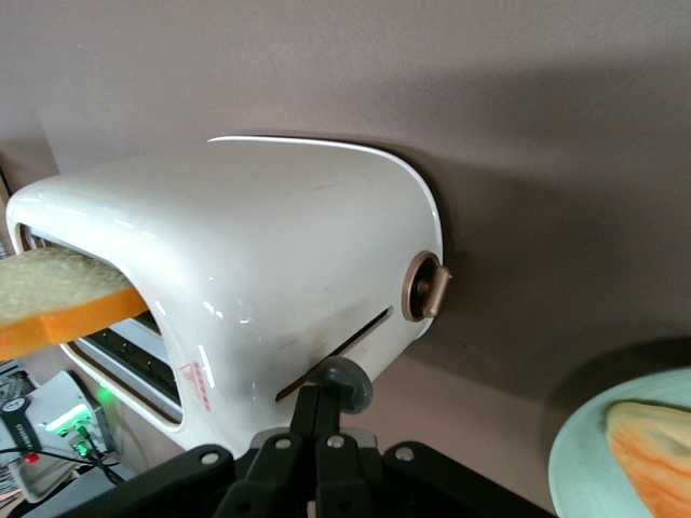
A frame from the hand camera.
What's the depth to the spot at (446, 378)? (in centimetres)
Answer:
29.8
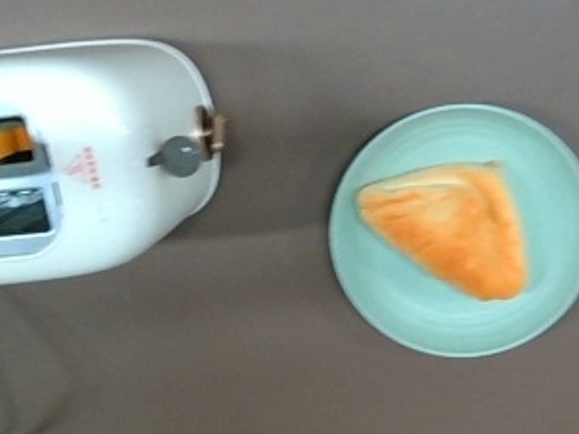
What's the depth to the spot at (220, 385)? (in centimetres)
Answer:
65.2
